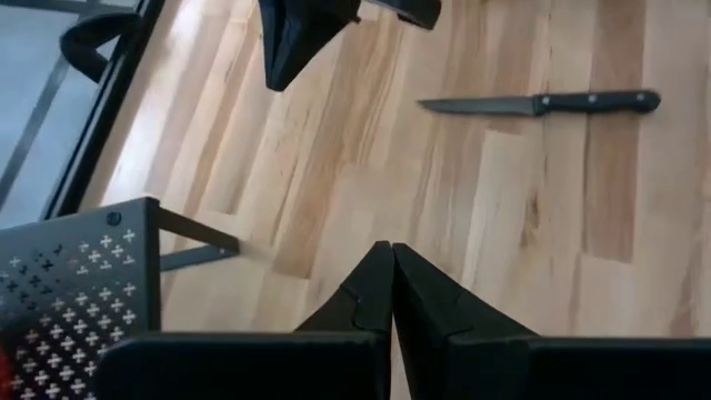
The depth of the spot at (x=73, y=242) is 22 centimeters.
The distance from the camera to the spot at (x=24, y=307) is 22 centimeters.
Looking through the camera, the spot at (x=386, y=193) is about 35 centimeters away.
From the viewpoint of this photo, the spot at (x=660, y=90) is 33 centimeters away.
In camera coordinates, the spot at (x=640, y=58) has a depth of 34 centimeters.
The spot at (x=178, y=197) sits 38 centimeters from the camera.
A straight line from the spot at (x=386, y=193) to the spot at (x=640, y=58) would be 28 centimeters long.
